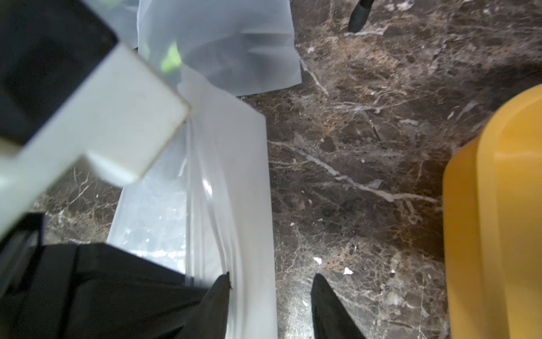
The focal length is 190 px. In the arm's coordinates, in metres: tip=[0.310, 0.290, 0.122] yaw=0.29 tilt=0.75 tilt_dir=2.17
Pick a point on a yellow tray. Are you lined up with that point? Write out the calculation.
Yellow tray: at (492, 189)
Spot straight below the gripper: (297, 253)
Offset right in the picture ≈ 0.121 m
Offset up in the picture ≈ 0.045 m
Picture right, in the arm's axes = (cos(yaw), sin(yaw)) = (cos(0.29), sin(0.29)) = (0.958, 0.286)
Picture up, in the arm's axes = (-sin(yaw), cos(yaw)) = (-0.286, 0.958)
Move = offset right × picture right + offset up × picture up = 0.121 × (0.958, 0.286) + 0.045 × (-0.286, 0.958) = (0.103, 0.078) m
Goal = tip + move = (0.310, 0.290) + (0.103, 0.078) = (0.413, 0.368) m
Distance to move = √(0.103² + 0.078²) = 0.129 m
Lined up (within 0.02 m)? 0.129 ≥ 0.02, so no
